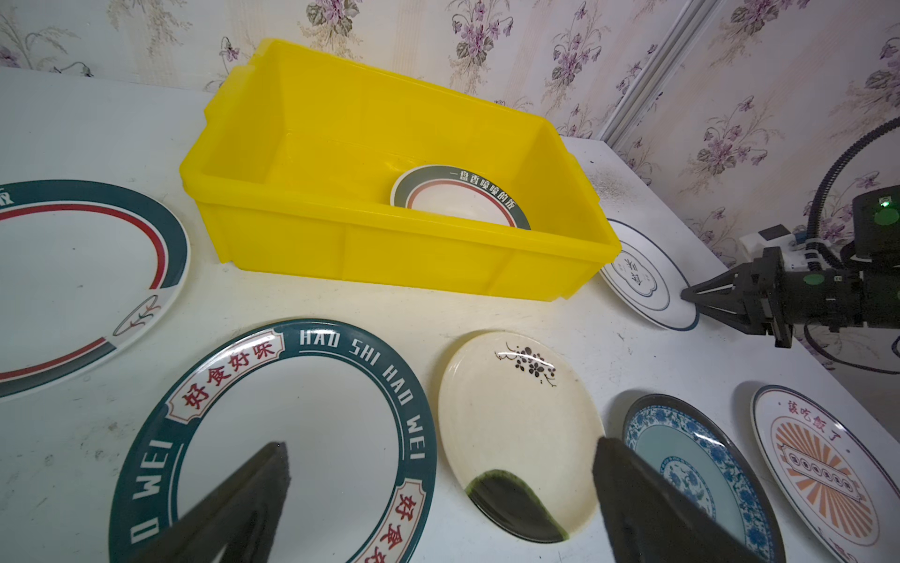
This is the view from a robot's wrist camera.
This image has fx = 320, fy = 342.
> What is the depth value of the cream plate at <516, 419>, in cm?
Depth: 27.5 centimeters.
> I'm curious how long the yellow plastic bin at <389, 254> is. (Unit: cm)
I make the yellow plastic bin at <389, 254> about 35.5 centimeters.
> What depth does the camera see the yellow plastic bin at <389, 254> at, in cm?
Around 27.6 centimeters.
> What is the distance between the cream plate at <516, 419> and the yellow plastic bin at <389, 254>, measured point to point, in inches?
I'd say 6.8 inches.
